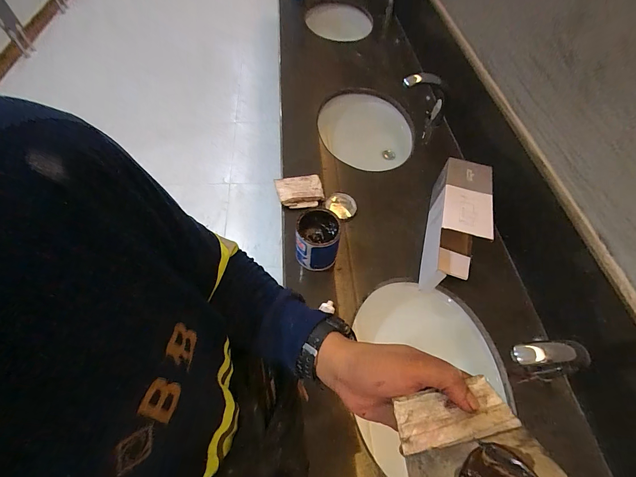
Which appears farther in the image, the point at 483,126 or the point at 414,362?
the point at 483,126

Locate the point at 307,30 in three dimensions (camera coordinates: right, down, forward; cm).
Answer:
(-5.0, -100.6, 147.7)

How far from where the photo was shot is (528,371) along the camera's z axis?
67.3cm

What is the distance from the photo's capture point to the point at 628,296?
527 mm

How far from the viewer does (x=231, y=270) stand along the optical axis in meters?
0.385

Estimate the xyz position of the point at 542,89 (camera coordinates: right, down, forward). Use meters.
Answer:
(0.595, -0.395, 0.811)

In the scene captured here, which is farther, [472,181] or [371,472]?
[472,181]

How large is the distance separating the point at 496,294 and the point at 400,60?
0.861 m

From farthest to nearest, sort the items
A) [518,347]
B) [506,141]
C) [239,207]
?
[239,207], [506,141], [518,347]

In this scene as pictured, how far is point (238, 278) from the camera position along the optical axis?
1.237 ft

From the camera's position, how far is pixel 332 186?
97.8 centimetres

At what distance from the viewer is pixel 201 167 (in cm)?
208.1

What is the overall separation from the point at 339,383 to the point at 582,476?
633 millimetres

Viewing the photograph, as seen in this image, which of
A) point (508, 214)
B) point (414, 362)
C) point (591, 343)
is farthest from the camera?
point (508, 214)

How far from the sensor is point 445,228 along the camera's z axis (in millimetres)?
690

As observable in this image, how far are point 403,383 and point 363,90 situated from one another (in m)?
1.224

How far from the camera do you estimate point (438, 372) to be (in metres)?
0.246

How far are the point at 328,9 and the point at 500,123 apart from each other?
1022mm

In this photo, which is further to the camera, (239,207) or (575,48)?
(239,207)

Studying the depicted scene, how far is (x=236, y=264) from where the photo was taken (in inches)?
15.68

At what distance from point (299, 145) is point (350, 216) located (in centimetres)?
38.7

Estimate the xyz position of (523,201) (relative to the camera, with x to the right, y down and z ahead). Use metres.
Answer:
(0.585, -0.106, 0.869)

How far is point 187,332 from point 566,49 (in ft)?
3.208
